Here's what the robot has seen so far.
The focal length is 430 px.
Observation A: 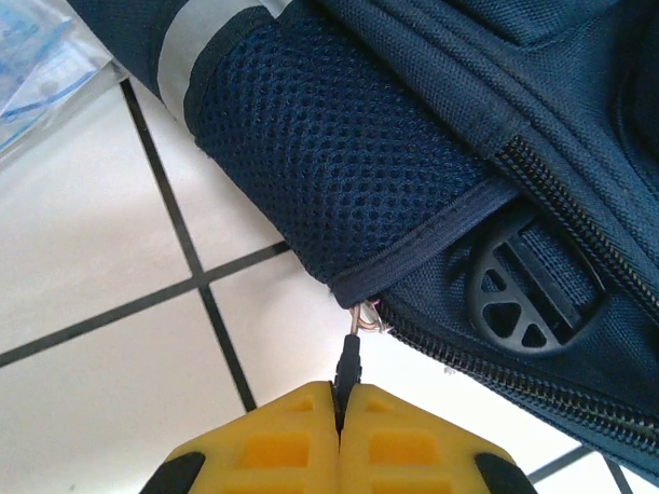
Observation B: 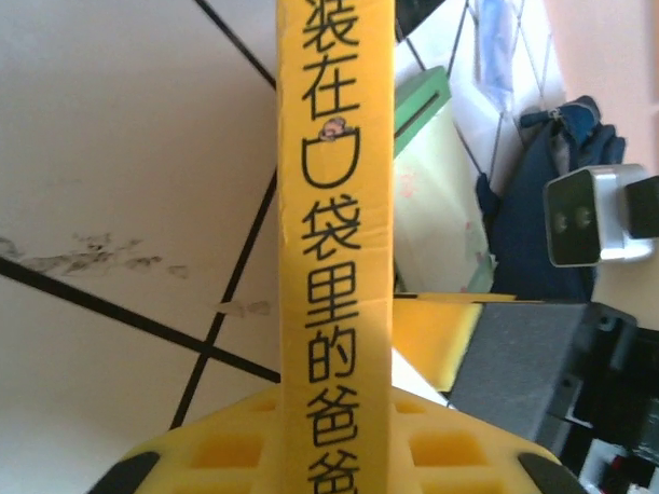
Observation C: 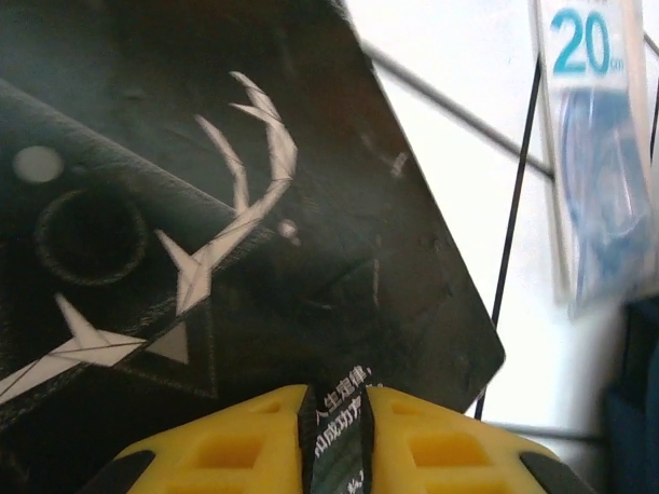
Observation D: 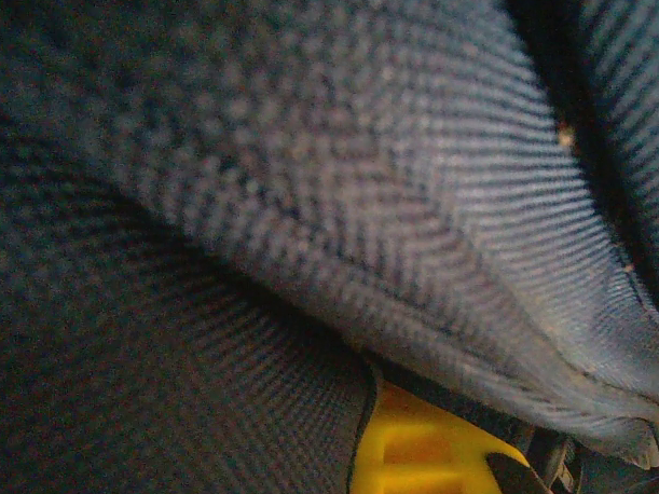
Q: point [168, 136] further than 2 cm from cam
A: Yes.
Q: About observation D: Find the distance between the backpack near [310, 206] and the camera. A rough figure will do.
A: 5 cm.
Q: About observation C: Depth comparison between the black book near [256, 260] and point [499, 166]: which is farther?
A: Point [499, 166].
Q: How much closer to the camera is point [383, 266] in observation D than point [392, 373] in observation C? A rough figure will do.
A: 5 cm.
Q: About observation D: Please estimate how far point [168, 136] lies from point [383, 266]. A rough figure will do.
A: 3 cm.
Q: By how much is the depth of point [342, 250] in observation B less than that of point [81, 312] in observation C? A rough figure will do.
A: 2 cm.
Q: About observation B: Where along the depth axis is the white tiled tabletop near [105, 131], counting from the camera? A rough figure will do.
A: 12 cm.
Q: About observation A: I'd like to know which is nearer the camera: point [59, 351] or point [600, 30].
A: Point [600, 30].
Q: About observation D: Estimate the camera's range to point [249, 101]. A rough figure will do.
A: 4 cm.
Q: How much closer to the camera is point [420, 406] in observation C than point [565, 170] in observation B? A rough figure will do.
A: 27 cm.
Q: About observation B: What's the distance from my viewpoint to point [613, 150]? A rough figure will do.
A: 46 cm.
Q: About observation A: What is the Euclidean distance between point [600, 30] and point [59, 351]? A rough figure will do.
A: 16 cm.
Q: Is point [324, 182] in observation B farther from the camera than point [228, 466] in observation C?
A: No.
